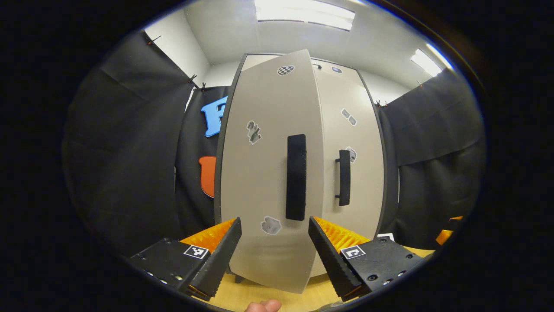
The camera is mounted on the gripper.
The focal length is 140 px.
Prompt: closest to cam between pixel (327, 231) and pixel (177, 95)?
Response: pixel (327, 231)

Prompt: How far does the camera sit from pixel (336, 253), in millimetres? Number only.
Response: 69

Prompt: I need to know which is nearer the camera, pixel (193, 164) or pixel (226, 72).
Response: pixel (193, 164)

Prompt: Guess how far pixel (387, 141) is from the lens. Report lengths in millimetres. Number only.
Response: 907

